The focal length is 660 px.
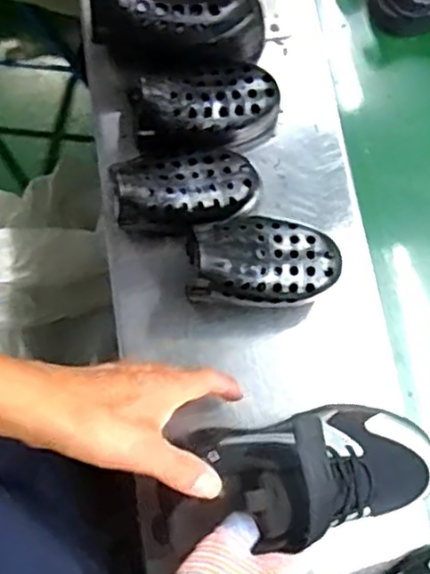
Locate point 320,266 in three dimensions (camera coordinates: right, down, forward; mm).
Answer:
(84, -17, 518)

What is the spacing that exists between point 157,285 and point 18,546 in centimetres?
28.3

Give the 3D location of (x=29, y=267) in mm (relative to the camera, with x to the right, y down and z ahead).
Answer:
(-296, -35, 1121)

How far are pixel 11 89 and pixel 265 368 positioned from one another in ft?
3.77

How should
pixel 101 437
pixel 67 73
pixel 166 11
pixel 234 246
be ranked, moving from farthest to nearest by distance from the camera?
pixel 67 73
pixel 166 11
pixel 234 246
pixel 101 437

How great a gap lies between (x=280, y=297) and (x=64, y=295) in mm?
730

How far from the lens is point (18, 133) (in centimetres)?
153.2

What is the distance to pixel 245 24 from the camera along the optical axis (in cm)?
60.9

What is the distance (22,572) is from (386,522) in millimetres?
340

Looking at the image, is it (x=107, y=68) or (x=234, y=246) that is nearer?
(x=234, y=246)

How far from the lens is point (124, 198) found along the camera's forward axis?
56.0 centimetres

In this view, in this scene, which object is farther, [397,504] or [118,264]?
[118,264]

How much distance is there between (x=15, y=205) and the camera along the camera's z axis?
4.154 ft

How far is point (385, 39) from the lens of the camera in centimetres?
67.8

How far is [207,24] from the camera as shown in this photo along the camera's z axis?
0.60m

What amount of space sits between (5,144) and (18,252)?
52.6 cm

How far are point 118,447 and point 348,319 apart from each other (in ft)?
0.83

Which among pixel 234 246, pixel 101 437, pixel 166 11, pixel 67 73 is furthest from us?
pixel 67 73

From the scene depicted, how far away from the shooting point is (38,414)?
410 millimetres

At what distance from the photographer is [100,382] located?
44.0cm

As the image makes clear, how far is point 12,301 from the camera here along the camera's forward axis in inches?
45.64

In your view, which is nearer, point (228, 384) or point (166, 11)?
point (228, 384)

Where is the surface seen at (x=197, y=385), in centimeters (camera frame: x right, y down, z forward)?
(-1.1, 7.1, 48.8)
